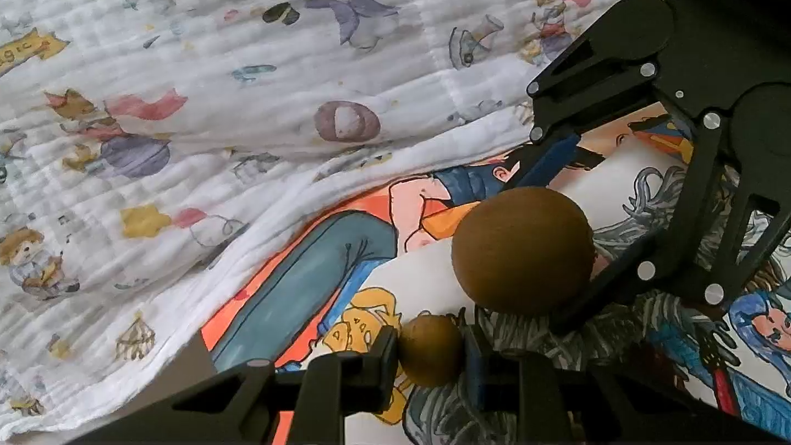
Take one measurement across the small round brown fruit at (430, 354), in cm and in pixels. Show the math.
Physical size ~ 2.9 cm
Opposite edges: (430, 314), (430, 388)
Size in the image = 388 - 314 = 74 px
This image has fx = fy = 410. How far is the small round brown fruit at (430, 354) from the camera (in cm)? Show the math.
Distance = focal length * physical size / size in the image = 410 * 2.9 / 74 = 16.1 cm
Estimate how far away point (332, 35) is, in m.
0.199
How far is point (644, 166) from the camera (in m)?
0.239
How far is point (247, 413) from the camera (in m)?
0.071
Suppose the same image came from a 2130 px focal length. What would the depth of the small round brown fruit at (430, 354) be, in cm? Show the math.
Distance = focal length * physical size / size in the image = 2130 * 2.9 / 74 = 83.5 cm
